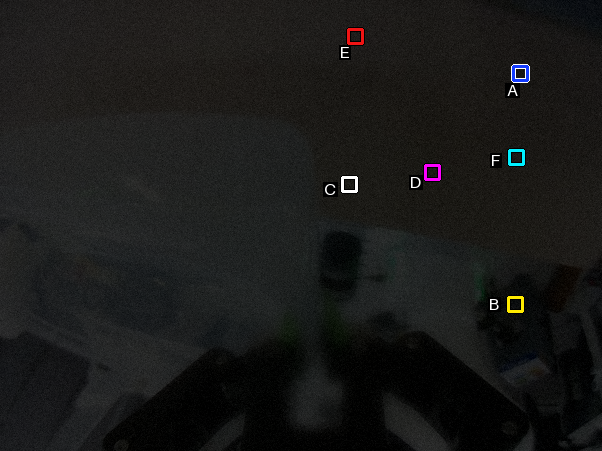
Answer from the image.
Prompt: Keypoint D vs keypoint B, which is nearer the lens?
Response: Keypoint D

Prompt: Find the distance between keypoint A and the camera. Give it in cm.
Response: About 25.0 cm

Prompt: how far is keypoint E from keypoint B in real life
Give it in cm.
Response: About 169.0 cm

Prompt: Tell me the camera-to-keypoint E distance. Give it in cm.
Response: About 27.3 cm

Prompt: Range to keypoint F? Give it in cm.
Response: About 30.4 cm

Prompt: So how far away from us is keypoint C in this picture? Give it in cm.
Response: About 37.7 cm

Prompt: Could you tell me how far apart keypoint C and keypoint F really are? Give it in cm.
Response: About 18.9 cm

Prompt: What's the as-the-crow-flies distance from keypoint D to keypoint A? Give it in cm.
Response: About 14.3 cm

